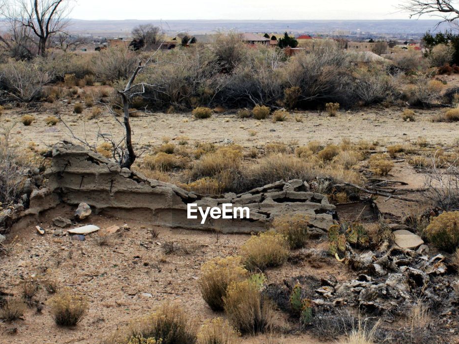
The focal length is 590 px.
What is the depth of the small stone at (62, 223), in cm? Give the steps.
Edges: (52, 219), (71, 225)
Physical size ≈ 28.9 cm
Apparent size = √((71 − 52)² + (225 − 219)²) = 20 px
Depth = focal length × physical size ÷ apparent size = 590 × 28.9 ÷ 20 = 852.5 cm
